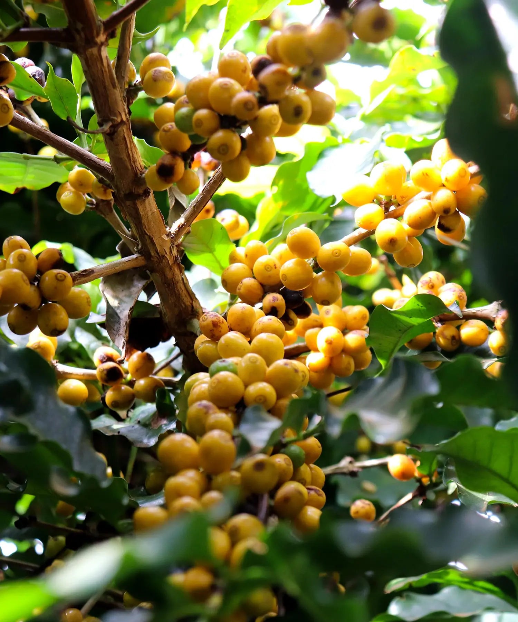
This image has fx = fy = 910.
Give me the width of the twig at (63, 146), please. about 0.6 cm
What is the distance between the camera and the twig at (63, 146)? about 43.1 cm
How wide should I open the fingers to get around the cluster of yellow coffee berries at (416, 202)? about 6.4 cm
